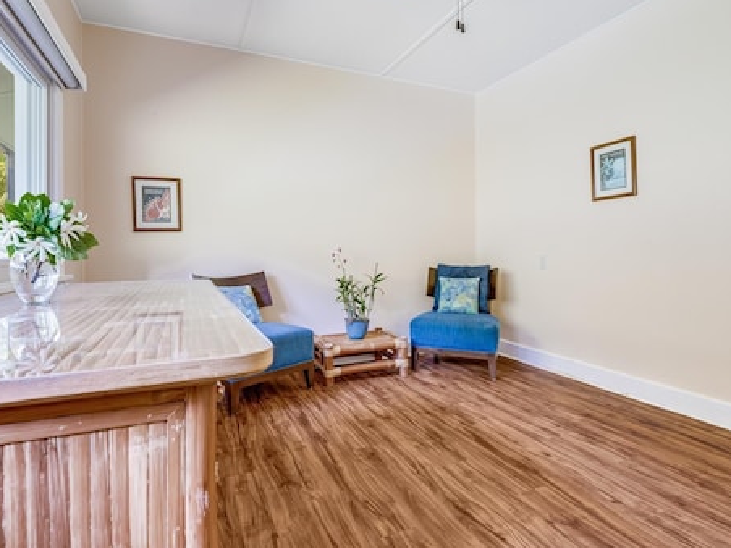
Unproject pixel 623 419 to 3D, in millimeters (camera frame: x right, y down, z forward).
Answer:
(1576, 880, 2505)

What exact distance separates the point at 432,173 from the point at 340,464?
2.92 meters

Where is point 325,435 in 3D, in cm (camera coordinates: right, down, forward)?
(-22, 91, 233)

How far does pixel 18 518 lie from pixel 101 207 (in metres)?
2.91

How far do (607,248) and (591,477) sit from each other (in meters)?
1.73

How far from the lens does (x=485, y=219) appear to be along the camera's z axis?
13.5 feet

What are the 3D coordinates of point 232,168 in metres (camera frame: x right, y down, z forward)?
(-1.10, -0.88, 3.28)

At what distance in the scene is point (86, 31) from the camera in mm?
2824

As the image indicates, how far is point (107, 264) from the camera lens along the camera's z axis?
2973mm

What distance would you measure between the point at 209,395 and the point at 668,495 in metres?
2.05

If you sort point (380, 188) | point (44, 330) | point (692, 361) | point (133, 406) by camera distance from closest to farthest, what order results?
point (133, 406)
point (44, 330)
point (692, 361)
point (380, 188)

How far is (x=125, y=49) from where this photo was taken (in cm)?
293

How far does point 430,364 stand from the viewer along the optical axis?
3.72m

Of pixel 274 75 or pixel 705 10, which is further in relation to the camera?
pixel 274 75

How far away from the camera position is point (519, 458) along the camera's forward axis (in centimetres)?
208

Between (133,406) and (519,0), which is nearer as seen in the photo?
(133,406)

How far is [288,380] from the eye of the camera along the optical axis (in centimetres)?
331

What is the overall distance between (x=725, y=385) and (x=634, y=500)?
119 cm

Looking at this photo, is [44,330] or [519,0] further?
[519,0]

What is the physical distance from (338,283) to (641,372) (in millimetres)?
2381

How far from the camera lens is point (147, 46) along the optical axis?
9.81 ft

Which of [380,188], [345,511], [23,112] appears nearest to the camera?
[345,511]

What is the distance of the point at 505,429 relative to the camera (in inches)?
94.6
